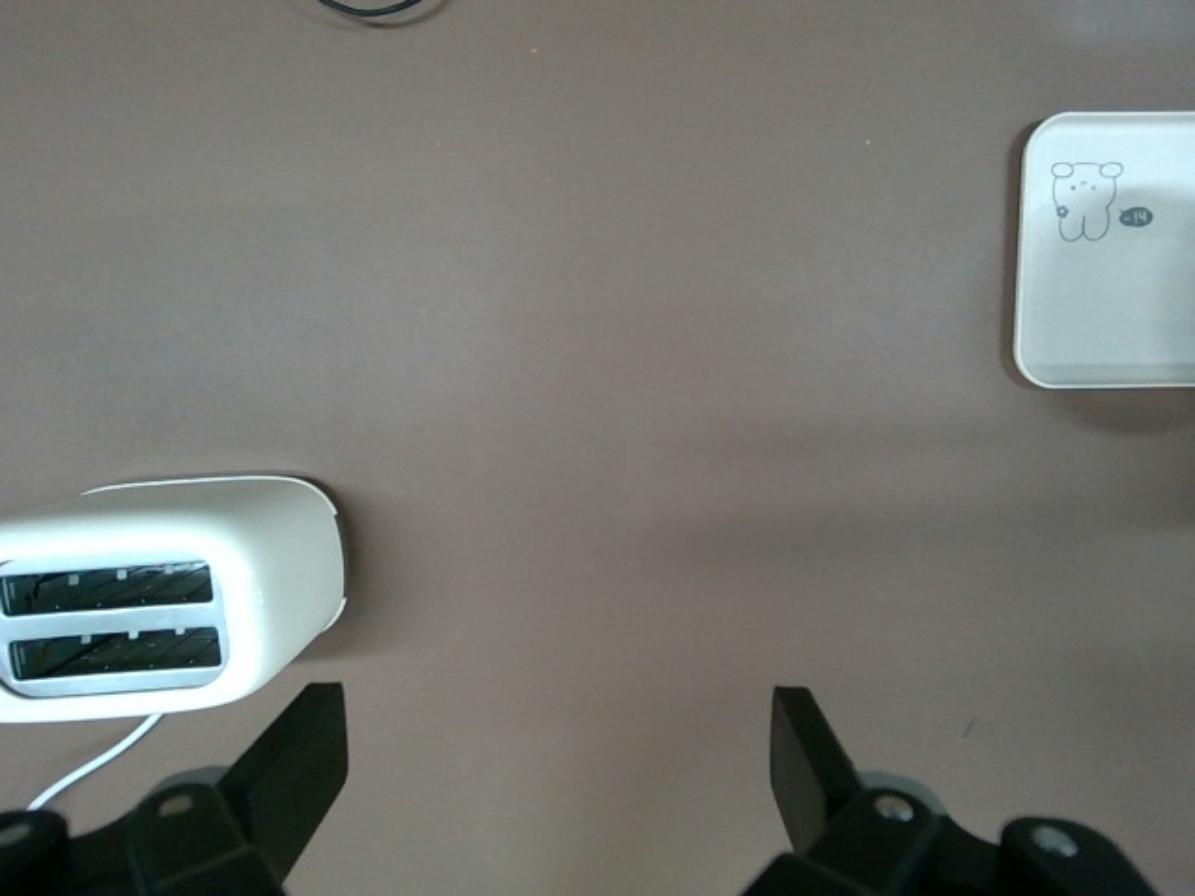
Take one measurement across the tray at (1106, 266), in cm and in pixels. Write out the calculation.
Actual span ≈ 22.1 cm
Opposite edges: (1104, 112), (1104, 387)
Span in the image = 387 - 112 = 275 px
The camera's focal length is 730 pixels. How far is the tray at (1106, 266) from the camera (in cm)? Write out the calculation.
Distance from the camera = focal length × actual span / span in the image = 730 × 22.1 / 275 = 58.7 cm
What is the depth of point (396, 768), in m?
0.622
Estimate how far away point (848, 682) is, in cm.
62.8
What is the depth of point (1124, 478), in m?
0.616
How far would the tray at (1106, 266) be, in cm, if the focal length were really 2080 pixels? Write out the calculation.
Distance from the camera = focal length × actual span / span in the image = 2080 × 22.1 / 275 = 167.2 cm
